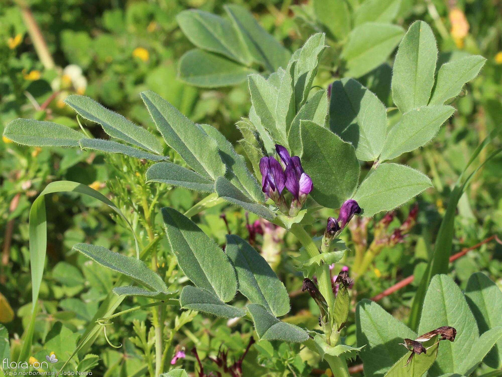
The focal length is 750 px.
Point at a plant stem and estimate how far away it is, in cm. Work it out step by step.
Pixel: (319, 269)
Edges: (297, 223), (327, 340)
Size in the image = sqrt((327 - 297)**2 + (340 - 223)**2) = 121 px
Actual size ~ 4.4 cm
Distance = focal length * actual size / size in the image = 750 * 4.4 / 121 = 27.3 cm
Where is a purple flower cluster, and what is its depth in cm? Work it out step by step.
Pixel: (285, 179)
Edges: (275, 144), (297, 212)
Size in the image = sqrt((297 - 275)**2 + (212 - 144)**2) = 71 px
Actual size ~ 2.4 cm
Distance = focal length * actual size / size in the image = 750 * 2.4 / 71 = 25.4 cm
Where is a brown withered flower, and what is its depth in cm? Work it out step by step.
Pixel: (440, 332)
Edges: (415, 339), (456, 331)
Size in the image = sqrt((456 - 415)**2 + (339 - 331)**2) = 42 px
Actual size ~ 1.4 cm
Distance = focal length * actual size / size in the image = 750 * 1.4 / 42 = 25.0 cm
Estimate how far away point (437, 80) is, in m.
0.302
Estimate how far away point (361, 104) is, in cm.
30.5
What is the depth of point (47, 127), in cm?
27.0
